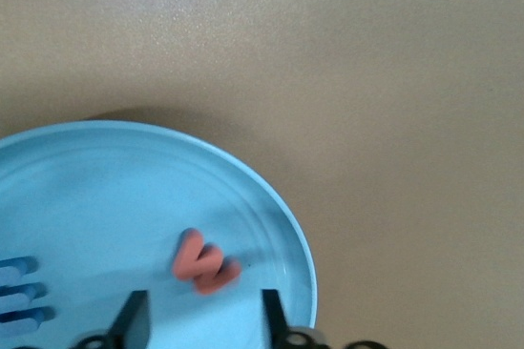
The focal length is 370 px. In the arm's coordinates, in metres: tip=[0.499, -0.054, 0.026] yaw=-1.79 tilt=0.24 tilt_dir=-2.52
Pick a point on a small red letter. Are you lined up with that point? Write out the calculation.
Small red letter: at (202, 265)
Going straight down, the gripper lands at: (198, 277)
Error right in the image ~ 0.002 m
Error up in the image ~ 0.008 m
Image right, in the arm's axes = (cos(yaw), sin(yaw)) = (cos(-1.79), sin(-1.79)) = (-0.217, -0.976)
Image up, in the arm's axes = (-sin(yaw), cos(yaw)) = (0.976, -0.217)
Move = error right * image right + error up * image up = 0.002 * (-0.217, -0.976) + 0.008 * (0.976, -0.217) = (0.007, -0.004) m
New position = tip + move = (0.499, -0.054) + (0.007, -0.004) = (0.506, -0.058) m
Distance to move = sqrt(0.007**2 + (-0.004)**2) = 0.008 m
Lined up (within 0.02 m)? 0.008 < 0.02, so yes
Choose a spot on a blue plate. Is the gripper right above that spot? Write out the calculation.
Blue plate: at (94, 199)
Going straight down, the gripper lands at: (198, 277)
Error right in the image ~ -0.047 m
Error up in the image ~ 0.044 m
Image right, in the arm's axes = (cos(yaw), sin(yaw)) = (cos(-1.79), sin(-1.79)) = (-0.217, -0.976)
Image up, in the arm's axes = (-sin(yaw), cos(yaw)) = (0.976, -0.217)
Move = error right * image right + error up * image up = -0.047 * (-0.217, -0.976) + 0.044 * (0.976, -0.217) = (0.053, 0.036) m
New position = tip + move = (0.499, -0.054) + (0.053, 0.036) = (0.552, -0.018) m
Distance to move = sqrt(0.053**2 + 0.036**2) = 0.064 m
Lined up (within 0.02 m)? 0.064 >= 0.02, so no
